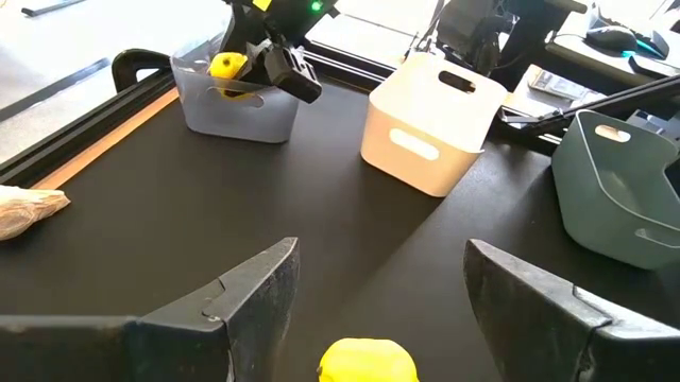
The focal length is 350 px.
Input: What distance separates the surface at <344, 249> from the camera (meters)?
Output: about 0.330 meters
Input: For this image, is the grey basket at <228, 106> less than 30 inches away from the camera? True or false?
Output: true
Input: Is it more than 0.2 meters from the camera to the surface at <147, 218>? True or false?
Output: true
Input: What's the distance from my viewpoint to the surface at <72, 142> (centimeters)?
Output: about 32.6 centimeters
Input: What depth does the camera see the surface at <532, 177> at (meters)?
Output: about 0.477 meters
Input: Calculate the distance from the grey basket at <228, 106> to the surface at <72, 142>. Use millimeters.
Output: about 150 millimeters
